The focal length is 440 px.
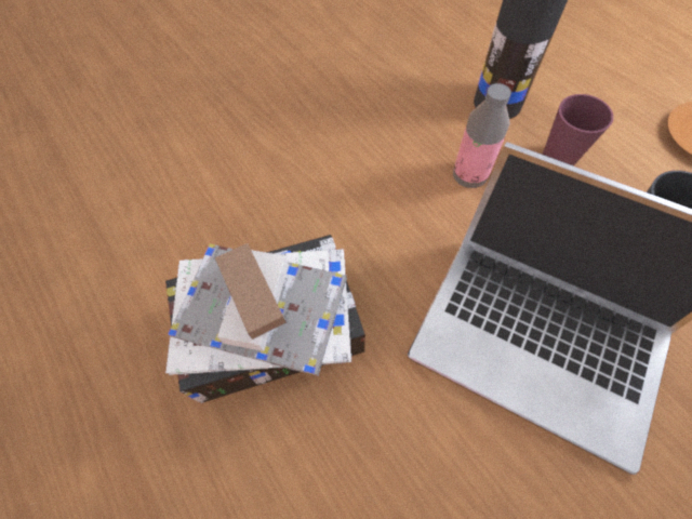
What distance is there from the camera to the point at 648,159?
2.449 ft

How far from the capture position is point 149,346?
623mm

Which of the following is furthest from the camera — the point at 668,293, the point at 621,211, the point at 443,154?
the point at 443,154

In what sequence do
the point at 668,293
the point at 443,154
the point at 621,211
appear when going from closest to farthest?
the point at 621,211, the point at 668,293, the point at 443,154

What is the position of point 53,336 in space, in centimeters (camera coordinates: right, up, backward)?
(-41.9, -11.1, -63.4)

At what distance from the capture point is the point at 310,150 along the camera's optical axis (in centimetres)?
77.7

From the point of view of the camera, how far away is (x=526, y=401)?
0.56 metres

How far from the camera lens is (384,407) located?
57.6cm

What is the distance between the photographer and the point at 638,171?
0.74 metres

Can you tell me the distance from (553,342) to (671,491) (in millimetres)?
208

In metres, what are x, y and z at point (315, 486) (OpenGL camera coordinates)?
(-0.037, -0.275, -0.537)

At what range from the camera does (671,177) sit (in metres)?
0.62

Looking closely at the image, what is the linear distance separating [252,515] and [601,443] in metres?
0.43

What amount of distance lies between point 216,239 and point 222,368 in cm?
25.1

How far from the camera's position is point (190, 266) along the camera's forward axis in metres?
0.58

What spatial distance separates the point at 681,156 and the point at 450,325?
0.52 meters

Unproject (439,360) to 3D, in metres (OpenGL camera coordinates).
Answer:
(0.125, -0.135, -0.590)

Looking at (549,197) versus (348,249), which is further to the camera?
(348,249)

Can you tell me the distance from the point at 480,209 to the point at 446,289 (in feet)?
0.40

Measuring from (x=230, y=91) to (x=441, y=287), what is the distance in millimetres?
553

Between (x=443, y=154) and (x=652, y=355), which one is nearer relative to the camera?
(x=652, y=355)

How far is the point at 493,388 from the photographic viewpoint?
571 millimetres
